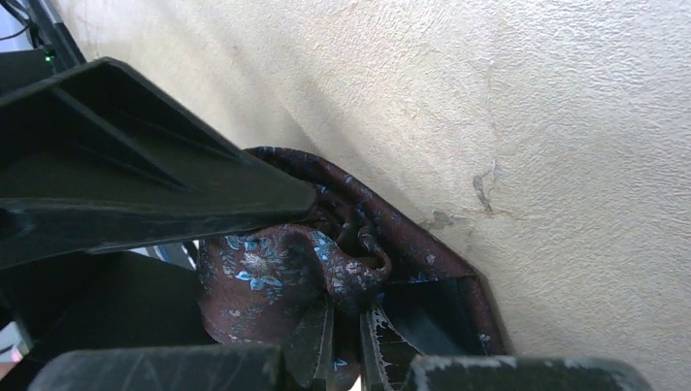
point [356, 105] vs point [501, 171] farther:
Point [356, 105].
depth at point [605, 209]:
9.6 centimetres.
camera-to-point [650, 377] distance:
10.1 centimetres.
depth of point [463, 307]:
13.1 centimetres.
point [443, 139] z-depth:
12.5 centimetres.
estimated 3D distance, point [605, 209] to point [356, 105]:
8.5 centimetres.
